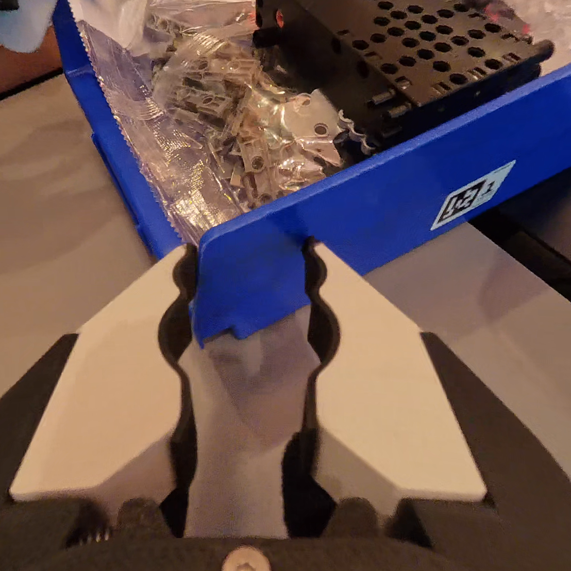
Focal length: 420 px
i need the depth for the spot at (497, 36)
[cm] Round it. Roughly 16 centimeters from the viewpoint.
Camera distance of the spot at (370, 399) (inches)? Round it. Roughly 3 inches from the viewpoint.
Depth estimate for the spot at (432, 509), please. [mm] It's roughly 62 millimeters from the lens.
